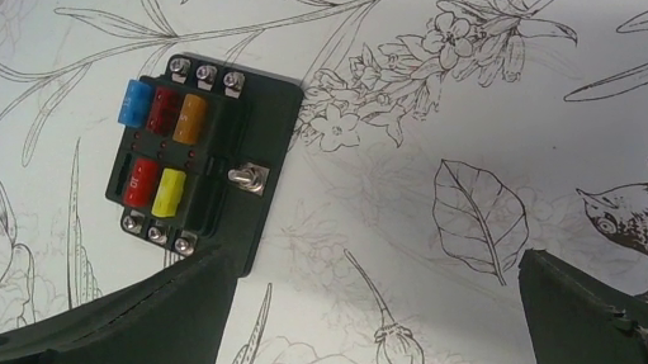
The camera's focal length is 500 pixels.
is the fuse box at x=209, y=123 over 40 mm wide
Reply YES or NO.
YES
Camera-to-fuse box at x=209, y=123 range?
around 199 mm
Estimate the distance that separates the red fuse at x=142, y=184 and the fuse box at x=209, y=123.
around 37 mm
